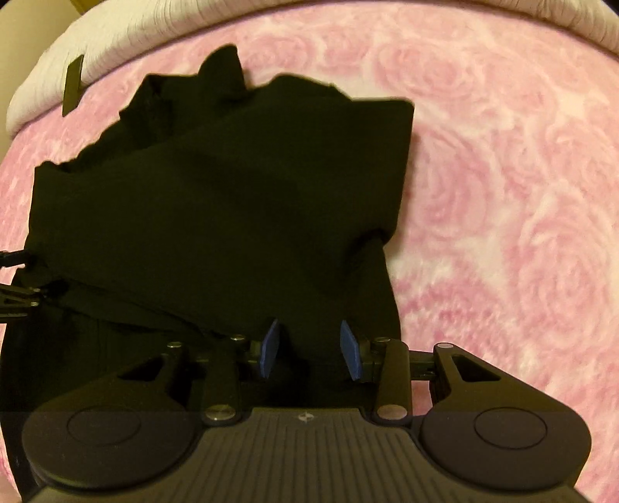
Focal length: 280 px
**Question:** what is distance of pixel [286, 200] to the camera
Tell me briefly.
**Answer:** From the viewpoint of this photo, pixel [286, 200] is 179 millimeters away.

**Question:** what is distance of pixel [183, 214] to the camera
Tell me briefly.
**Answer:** From the viewpoint of this photo, pixel [183, 214] is 187 millimeters away.

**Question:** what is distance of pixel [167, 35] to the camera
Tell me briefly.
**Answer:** From the viewpoint of this photo, pixel [167, 35] is 345 millimeters away.

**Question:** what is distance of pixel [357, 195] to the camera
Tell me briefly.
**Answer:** From the viewpoint of this photo, pixel [357, 195] is 168 millimeters away.

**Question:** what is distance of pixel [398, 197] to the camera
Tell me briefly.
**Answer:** From the viewpoint of this photo, pixel [398, 197] is 169 millimeters away.

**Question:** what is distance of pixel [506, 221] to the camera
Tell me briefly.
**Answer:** From the viewpoint of this photo, pixel [506, 221] is 180 millimeters away.

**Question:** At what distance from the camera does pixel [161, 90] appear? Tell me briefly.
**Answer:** Seen from the camera, pixel [161, 90] lies at a depth of 282 millimeters.

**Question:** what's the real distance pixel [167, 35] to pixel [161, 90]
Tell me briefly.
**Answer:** The straight-line distance between pixel [167, 35] and pixel [161, 90] is 204 millimeters.

